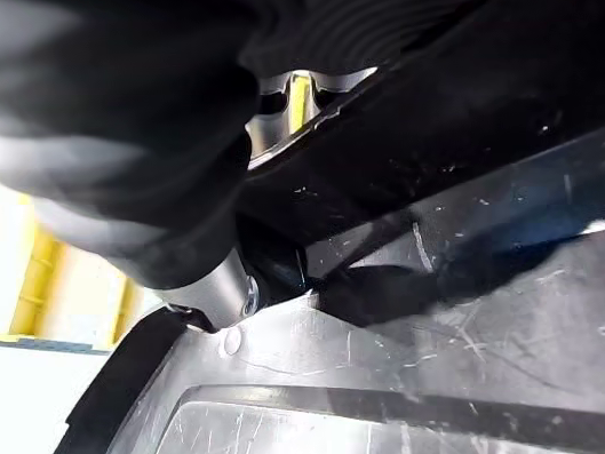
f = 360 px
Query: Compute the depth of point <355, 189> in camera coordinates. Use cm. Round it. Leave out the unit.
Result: 11
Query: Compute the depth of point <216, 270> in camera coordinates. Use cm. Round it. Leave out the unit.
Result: 9
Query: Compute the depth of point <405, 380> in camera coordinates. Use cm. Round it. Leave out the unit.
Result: 10
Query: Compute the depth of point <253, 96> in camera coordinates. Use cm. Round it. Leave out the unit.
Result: 6
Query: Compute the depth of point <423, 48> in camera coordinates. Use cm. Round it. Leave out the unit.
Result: 7
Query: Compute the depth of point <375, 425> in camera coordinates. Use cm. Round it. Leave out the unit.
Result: 10
